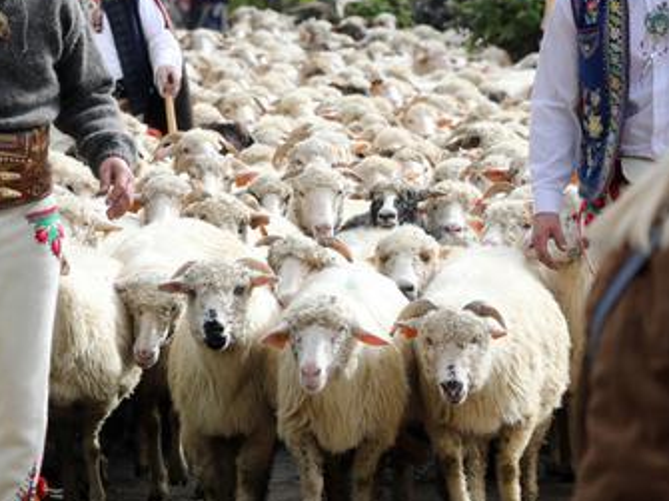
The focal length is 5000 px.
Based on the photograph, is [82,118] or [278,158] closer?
[82,118]

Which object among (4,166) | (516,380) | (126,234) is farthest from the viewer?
(126,234)

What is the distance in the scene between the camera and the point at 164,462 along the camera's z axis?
817 inches

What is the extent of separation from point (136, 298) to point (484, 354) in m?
2.08

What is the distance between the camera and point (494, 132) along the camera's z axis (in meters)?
29.8

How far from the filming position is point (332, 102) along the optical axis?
35.2m

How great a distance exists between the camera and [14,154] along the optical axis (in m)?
13.3

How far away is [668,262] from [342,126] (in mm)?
24338

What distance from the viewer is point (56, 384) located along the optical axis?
18.0 m

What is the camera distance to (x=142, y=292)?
18.6 metres

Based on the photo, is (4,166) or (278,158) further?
(278,158)

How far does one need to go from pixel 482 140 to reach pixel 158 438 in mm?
10401

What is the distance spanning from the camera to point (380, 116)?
3356 centimetres

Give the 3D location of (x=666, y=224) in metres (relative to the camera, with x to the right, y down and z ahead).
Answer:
(0.48, -0.04, 7.30)

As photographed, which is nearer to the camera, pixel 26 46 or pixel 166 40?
pixel 26 46

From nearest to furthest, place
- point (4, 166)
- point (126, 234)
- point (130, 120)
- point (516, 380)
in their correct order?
point (4, 166) → point (516, 380) → point (126, 234) → point (130, 120)

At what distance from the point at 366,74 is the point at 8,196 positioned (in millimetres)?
27498

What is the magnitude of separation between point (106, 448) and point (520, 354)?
442cm

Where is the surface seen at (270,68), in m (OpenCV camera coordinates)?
(-0.54, -1.54, 42.50)

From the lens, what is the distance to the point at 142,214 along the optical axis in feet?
75.2

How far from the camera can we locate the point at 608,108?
14.1 meters

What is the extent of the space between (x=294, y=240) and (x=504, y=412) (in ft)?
9.16

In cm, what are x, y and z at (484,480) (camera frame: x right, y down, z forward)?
(53, 82, 1788)
